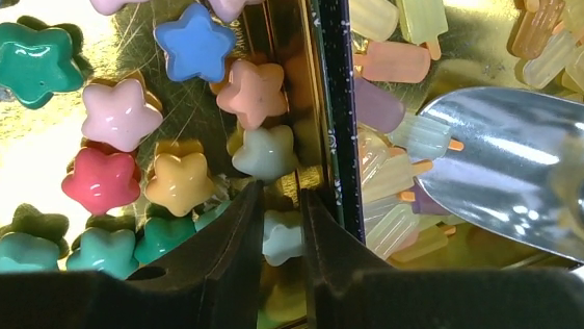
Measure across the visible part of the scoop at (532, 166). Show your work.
Physical span ≈ 5.8 cm
Edge pixels: (514, 239), (550, 96)
Span in pixels = sqrt((550 - 514)^2 + (239 - 96)^2) = 147 px
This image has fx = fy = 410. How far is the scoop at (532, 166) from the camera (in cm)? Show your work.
Depth = focal length * physical span / span in pixels = 410 * 5.8 / 147 = 16.2 cm
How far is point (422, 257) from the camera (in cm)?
18.2
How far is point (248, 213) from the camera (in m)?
0.112
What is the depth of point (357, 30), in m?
0.138
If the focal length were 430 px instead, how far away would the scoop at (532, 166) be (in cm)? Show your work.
Depth = focal length * physical span / span in pixels = 430 * 5.8 / 147 = 17.0 cm
